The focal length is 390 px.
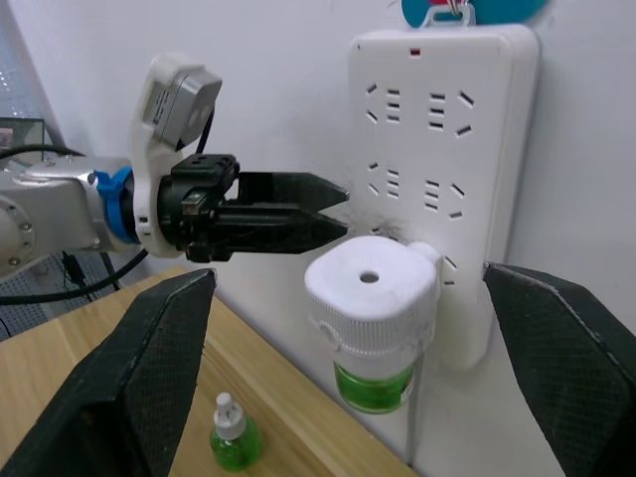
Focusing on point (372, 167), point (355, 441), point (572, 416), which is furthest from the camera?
point (355, 441)

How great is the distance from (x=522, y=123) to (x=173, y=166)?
0.179 meters

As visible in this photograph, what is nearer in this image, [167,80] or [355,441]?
[167,80]

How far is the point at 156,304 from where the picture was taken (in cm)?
7.4

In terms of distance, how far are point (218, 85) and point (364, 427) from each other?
0.339 m

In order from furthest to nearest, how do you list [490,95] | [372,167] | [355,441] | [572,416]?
[355,441] → [372,167] → [490,95] → [572,416]

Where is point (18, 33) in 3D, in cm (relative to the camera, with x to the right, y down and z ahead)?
(-67.8, -47.8, 85.7)

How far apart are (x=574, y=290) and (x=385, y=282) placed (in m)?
0.097

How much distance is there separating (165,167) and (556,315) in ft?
0.665

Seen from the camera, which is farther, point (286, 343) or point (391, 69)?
point (286, 343)

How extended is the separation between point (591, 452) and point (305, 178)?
0.195 metres

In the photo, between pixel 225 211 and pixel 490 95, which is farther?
pixel 225 211

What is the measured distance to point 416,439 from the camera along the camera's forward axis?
339 millimetres

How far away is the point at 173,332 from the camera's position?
75 mm

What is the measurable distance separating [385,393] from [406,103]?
137mm

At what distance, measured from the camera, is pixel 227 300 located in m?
0.577

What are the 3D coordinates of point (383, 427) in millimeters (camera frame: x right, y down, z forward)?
(63, 179, 376)

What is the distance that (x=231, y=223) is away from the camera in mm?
207

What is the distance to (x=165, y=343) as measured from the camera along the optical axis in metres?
0.071

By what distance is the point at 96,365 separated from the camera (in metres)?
0.063

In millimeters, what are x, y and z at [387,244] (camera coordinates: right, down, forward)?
(34, 1, 190)

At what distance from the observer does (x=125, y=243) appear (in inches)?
9.48

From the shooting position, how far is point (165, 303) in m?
0.074
